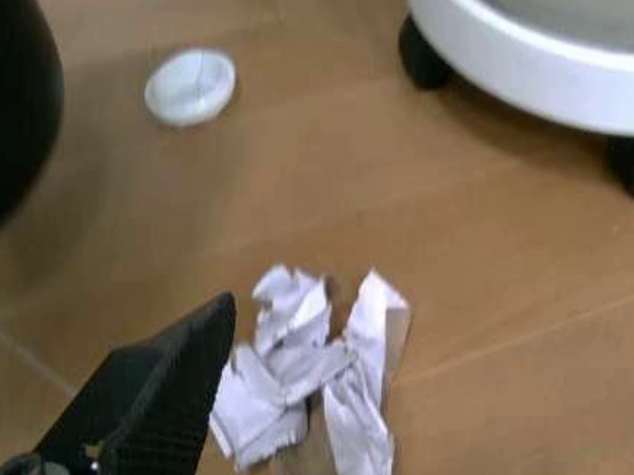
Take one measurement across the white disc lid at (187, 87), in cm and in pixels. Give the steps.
True span ≈ 10.0 cm
Edge pixels: (145, 87), (234, 87)
Apparent span = 234 − 145 = 89 px
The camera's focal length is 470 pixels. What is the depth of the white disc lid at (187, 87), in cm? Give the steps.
Distance = focal length × true span / apparent span = 470 × 10.0 / 89 = 52.8 cm
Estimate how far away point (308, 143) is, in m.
0.48
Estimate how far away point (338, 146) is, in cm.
47.4
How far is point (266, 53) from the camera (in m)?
0.56
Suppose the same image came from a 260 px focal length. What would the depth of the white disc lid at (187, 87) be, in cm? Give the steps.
Distance = focal length × true span / apparent span = 260 × 10.0 / 89 = 29.2 cm
